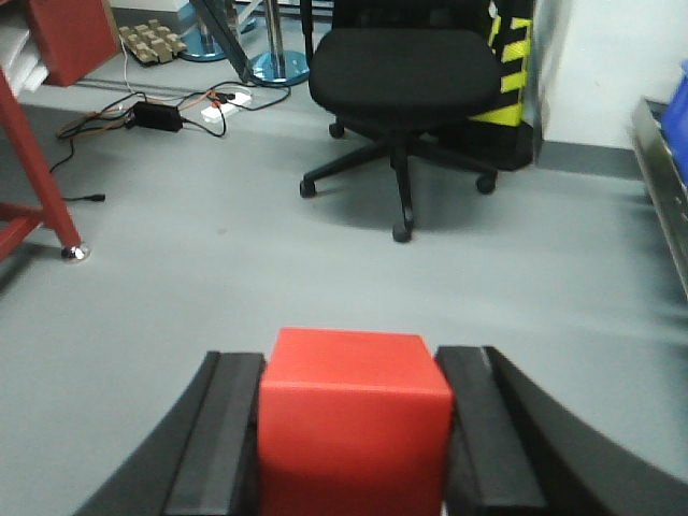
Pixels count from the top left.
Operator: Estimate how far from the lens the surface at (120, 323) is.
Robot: 1.32 metres
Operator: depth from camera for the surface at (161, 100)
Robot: 2.15 metres
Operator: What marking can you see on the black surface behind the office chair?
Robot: It has yellow stripes on black, like hazard tape.
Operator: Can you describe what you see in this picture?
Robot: Your gripper holds a glossy red block above a grey floor, with a black swivel chair, a red metal frame and some tangled cables further back.
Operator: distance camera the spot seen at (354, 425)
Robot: 0.09 metres
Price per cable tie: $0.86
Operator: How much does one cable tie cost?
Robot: $0.86
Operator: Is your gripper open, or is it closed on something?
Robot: Closed on a red block
